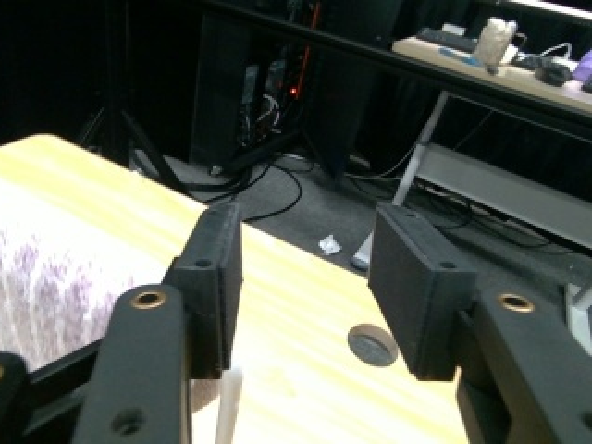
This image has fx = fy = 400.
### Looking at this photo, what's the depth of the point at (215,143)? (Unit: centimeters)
164.6 cm

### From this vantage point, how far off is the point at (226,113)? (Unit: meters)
1.567 m

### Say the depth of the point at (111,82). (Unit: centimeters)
136.6 cm

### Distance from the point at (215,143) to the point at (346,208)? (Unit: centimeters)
62.4 cm

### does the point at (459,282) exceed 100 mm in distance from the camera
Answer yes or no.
no

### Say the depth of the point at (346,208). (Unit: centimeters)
176.8 cm

